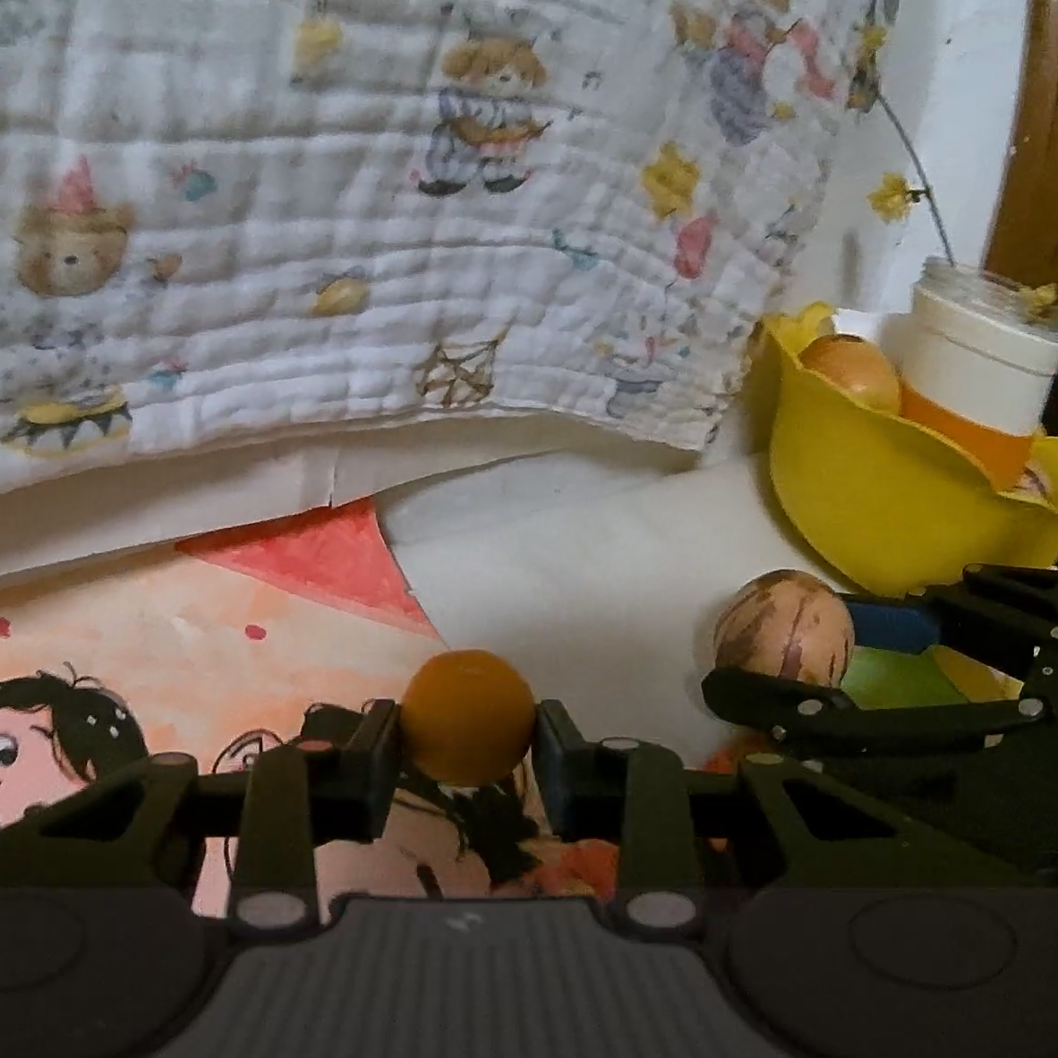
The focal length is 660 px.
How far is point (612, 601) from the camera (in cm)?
26.6
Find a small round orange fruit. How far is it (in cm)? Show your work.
Location: (467, 709)
Opposite edges: (467, 650), (467, 786)
Size in the image = 786 − 650 = 136 px
True size ≈ 3.3 cm
Distance = focal length × true size ÷ size in the image = 660 × 3.3 ÷ 136 = 16.0 cm
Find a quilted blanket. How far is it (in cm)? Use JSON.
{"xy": [74, 204], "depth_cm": 12.2}
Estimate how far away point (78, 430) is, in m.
0.151
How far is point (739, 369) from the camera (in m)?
0.292
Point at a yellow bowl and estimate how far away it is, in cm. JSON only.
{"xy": [895, 507], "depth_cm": 23.9}
